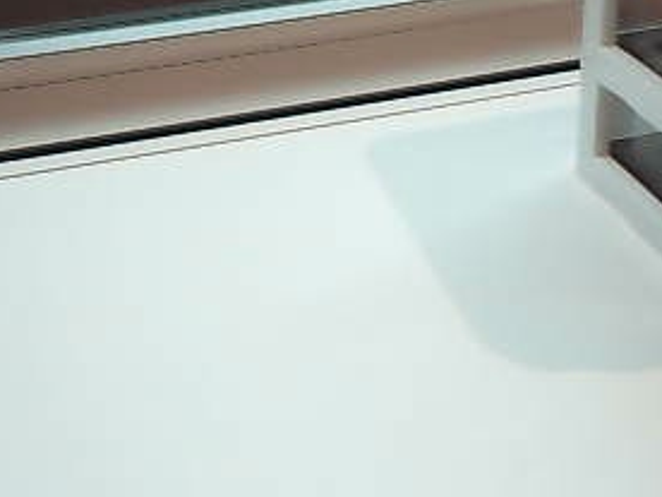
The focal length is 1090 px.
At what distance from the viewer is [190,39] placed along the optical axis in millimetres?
620

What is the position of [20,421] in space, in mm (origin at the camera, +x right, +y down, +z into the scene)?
(-100, 55, 356)

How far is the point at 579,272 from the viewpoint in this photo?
0.41 metres

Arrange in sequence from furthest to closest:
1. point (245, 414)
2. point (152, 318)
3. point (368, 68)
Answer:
1. point (368, 68)
2. point (152, 318)
3. point (245, 414)

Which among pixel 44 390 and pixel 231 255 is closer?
pixel 44 390

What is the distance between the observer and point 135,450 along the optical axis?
341 millimetres

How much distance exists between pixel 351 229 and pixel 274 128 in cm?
10.6

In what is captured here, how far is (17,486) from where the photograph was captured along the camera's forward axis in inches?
13.04

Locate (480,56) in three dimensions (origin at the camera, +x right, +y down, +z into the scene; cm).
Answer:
(8.3, -10.6, 59.4)

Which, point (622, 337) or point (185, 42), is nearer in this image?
point (622, 337)

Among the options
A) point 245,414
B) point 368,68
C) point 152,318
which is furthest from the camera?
point 368,68

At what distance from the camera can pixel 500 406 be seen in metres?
0.35

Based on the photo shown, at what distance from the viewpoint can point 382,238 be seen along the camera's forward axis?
0.44 m

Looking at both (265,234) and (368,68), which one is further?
(368,68)

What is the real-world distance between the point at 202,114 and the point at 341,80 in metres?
0.08

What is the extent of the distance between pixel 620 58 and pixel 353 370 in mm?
160

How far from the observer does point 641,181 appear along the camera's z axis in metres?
0.43

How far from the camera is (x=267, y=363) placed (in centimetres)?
37.3

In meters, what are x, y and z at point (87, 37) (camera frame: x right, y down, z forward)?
(-0.138, -0.120, 0.614)

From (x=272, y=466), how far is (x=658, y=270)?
169 millimetres

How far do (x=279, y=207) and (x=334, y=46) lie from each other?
7.35 inches

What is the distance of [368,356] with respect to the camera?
37.3 centimetres

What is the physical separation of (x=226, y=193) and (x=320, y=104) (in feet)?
0.33
